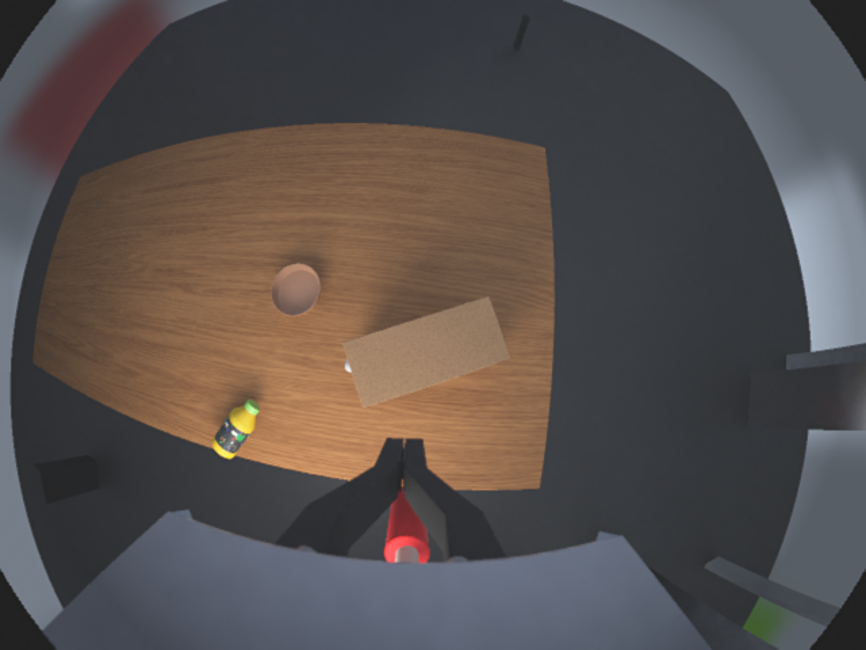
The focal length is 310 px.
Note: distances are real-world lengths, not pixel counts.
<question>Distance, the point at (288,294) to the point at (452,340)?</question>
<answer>353 millimetres.</answer>
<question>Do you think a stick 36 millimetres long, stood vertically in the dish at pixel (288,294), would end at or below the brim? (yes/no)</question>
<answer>No.</answer>
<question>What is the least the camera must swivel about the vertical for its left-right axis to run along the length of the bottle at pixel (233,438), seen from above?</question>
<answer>50°.</answer>
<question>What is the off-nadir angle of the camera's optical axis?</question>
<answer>10°.</answer>
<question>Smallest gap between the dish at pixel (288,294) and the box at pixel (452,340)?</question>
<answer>118 millimetres.</answer>
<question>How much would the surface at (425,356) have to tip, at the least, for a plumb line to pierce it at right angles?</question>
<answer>0°.</answer>
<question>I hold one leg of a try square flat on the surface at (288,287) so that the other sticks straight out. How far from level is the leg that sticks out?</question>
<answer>89°.</answer>
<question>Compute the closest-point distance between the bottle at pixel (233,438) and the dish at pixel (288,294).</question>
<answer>182 millimetres.</answer>
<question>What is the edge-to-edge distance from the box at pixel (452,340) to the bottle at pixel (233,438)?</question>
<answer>224 millimetres.</answer>
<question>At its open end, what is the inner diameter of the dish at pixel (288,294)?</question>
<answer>103 millimetres.</answer>
